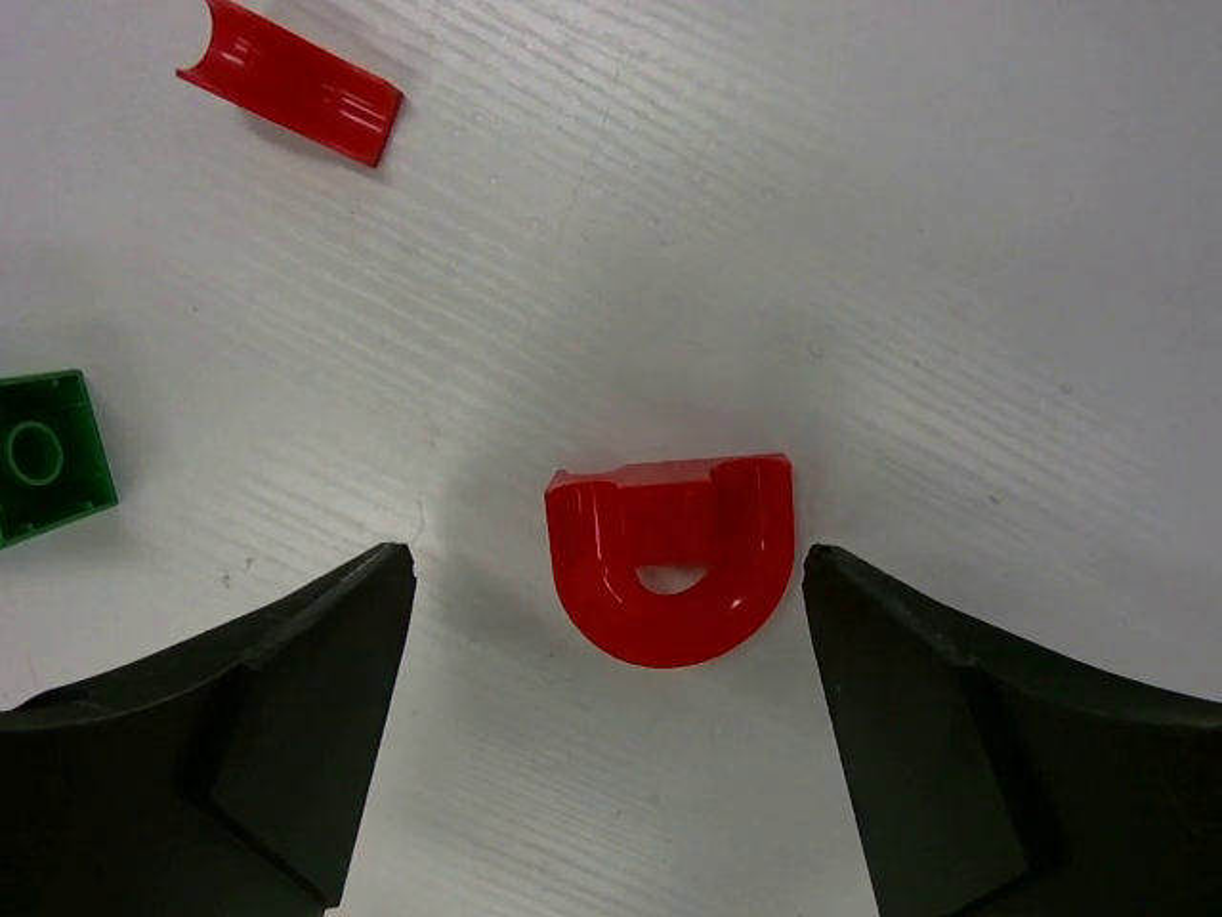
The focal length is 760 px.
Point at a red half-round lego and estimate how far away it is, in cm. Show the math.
Location: (718, 514)
Opposite edges: (553, 574), (793, 554)
Span in the image = sqrt((793 - 553)**2 + (574 - 554)**2) = 241 px
Physical span ~ 4.7 cm
Distance from the camera = focal length * physical span / span in the image = 760 * 4.7 / 241 = 14.8 cm
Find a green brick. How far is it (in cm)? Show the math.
Location: (58, 482)
Opposite edges: (40, 376), (59, 523)
Span in the image = sqrt((59 - 40)**2 + (523 - 376)**2) = 148 px
Physical span ~ 3.1 cm
Distance from the camera = focal length * physical span / span in the image = 760 * 3.1 / 148 = 15.9 cm
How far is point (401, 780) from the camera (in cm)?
17.7
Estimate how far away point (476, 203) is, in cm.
14.8
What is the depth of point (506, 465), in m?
0.159
